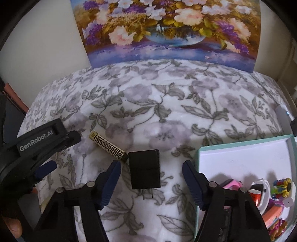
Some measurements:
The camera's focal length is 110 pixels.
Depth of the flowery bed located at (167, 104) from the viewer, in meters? ~0.215 meters
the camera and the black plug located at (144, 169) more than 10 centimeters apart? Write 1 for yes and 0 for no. 1
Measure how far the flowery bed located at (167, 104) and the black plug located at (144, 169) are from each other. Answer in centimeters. ~13.0 centimeters
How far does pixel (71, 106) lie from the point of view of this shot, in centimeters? ~26.9 centimeters
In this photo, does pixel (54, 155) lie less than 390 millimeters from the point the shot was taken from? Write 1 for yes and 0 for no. 1
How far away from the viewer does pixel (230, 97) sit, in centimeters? ~20.6 centimeters
